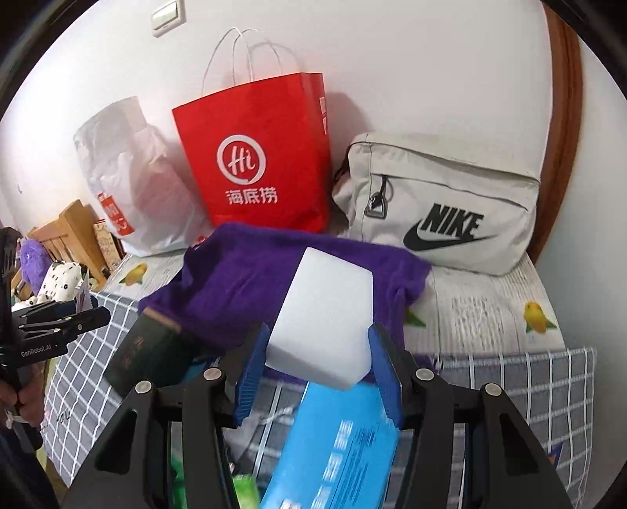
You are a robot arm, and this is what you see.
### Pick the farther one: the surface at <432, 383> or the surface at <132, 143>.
the surface at <132, 143>

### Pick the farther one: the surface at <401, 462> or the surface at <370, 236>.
the surface at <370, 236>

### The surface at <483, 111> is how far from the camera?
11.9 inches

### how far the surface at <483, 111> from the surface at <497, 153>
4.7 inches

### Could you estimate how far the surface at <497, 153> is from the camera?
10.7 inches

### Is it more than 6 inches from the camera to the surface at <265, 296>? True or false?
true

